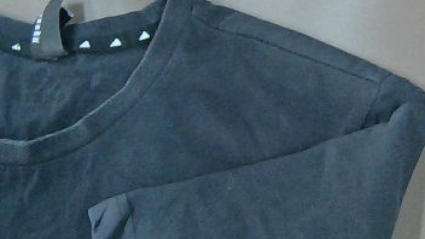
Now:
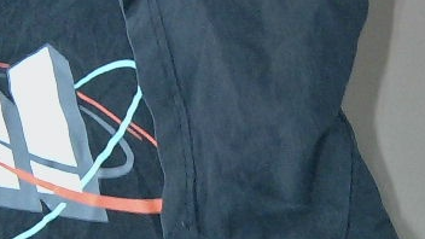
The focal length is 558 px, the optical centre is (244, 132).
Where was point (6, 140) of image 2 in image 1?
out of view
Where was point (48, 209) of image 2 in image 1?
out of view
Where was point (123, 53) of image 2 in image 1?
out of view
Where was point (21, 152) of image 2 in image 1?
out of view
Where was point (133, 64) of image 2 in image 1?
out of view
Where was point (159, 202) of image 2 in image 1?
out of view
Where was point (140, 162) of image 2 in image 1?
out of view
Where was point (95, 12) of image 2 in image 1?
out of view
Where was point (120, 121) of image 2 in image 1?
out of view
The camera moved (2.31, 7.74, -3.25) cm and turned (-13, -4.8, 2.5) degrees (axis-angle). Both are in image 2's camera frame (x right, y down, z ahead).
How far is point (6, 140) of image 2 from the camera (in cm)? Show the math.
Match in image 1: out of view, so can't triangulate
Estimated depth ≈ 38.4 cm
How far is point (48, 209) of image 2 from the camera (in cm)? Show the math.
Match in image 1: out of view, so can't triangulate
Estimated depth ≈ 37.7 cm
